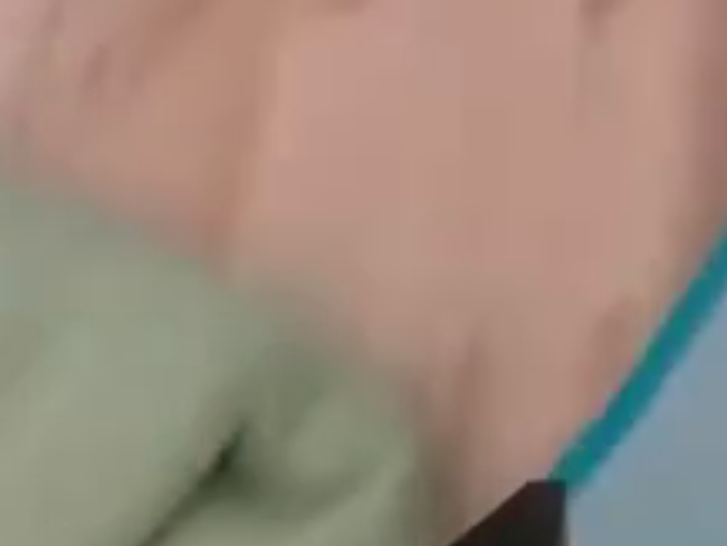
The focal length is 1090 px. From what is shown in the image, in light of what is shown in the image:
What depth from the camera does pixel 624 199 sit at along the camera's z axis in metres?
0.201

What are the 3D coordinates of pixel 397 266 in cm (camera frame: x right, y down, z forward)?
(0.7, -0.1, 21.5)

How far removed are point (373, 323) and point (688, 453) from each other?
0.218 ft

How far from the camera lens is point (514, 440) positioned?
0.190 metres

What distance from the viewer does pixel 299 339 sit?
0.639 feet

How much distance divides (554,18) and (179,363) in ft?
0.335

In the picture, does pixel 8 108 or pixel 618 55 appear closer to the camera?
pixel 618 55

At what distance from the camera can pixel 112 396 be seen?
0.645 ft

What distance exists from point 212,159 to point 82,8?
6.3 centimetres

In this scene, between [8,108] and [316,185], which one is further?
[8,108]

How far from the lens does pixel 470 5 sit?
0.235 metres

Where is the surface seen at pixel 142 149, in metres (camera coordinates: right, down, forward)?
(-0.047, -0.027, 0.254)

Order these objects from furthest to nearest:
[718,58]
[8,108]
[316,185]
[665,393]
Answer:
[8,108] > [316,185] > [718,58] > [665,393]

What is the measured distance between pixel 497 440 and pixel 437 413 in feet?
0.043

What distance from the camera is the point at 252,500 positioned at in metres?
0.188

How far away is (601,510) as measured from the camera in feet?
0.584

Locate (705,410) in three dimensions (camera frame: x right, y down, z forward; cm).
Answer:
(5.8, 2.3, 17.7)

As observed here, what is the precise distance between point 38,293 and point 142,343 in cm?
2.4

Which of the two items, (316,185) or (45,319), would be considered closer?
(45,319)

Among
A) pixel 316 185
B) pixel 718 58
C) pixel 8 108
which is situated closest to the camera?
pixel 718 58

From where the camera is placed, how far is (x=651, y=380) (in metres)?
0.184

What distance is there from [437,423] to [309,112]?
0.256 feet

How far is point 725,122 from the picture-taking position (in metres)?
0.199
